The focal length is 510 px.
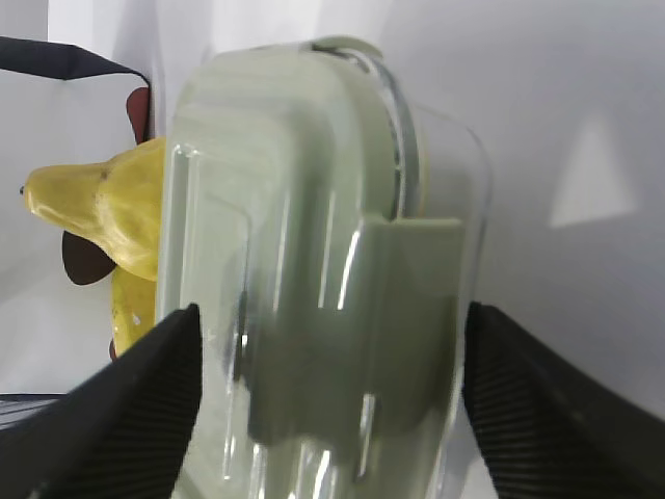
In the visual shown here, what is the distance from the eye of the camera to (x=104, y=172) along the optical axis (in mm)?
224

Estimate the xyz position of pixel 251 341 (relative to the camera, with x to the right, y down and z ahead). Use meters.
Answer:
(-0.018, 0.024, 0.112)

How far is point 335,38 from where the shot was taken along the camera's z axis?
0.186m

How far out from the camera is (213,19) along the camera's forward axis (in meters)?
0.272

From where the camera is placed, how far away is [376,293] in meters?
0.091

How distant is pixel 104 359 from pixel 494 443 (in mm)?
321

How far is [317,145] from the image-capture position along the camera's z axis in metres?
0.095

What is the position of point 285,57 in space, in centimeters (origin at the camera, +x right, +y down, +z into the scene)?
(-1.1, -3.7, 10.9)

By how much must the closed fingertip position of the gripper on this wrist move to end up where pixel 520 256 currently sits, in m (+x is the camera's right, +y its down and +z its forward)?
(0.047, -0.019, 0.006)

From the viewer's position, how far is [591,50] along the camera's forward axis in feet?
0.367

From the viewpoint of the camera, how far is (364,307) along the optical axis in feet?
0.299

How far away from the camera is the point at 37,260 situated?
317mm

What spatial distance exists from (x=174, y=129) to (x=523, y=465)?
120 mm

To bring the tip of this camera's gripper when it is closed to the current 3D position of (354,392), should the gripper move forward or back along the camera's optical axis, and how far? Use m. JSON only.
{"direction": "back", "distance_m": 0.026}

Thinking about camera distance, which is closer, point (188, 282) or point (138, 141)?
point (188, 282)

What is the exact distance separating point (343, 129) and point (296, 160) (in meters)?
0.011

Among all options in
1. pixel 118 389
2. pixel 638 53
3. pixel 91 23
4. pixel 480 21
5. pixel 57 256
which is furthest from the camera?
pixel 91 23

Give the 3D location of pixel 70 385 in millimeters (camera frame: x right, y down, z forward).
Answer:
(-181, 106, 352)

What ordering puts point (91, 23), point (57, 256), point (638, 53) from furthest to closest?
point (91, 23), point (57, 256), point (638, 53)

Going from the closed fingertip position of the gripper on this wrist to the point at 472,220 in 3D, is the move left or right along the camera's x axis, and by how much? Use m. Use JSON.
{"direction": "right", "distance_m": 0.038}

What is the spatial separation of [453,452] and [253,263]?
82 mm

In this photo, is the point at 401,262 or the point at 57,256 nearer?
the point at 401,262

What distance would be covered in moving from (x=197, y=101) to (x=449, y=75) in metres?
0.070

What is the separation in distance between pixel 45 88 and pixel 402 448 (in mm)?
333

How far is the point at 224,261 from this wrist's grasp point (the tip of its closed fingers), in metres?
0.032

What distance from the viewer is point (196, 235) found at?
139 mm

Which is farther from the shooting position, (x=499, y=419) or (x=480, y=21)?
(x=480, y=21)
